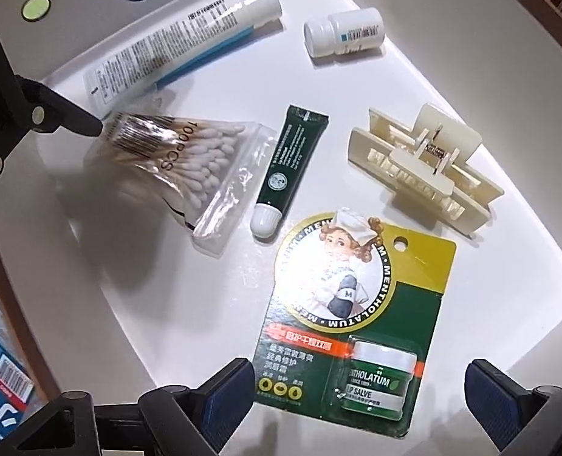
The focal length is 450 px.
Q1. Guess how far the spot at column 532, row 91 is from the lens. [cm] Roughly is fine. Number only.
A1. 20

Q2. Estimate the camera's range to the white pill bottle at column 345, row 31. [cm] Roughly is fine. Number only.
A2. 26

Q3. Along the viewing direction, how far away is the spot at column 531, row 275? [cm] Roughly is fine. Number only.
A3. 24

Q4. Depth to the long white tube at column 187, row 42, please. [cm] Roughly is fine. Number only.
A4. 27

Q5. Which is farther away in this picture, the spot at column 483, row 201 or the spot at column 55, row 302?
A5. spot at column 483, row 201

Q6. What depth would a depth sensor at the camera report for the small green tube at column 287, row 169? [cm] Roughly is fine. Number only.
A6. 25

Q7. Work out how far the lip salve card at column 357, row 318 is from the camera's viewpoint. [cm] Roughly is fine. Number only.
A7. 24

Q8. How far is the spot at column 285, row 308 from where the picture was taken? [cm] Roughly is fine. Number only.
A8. 24

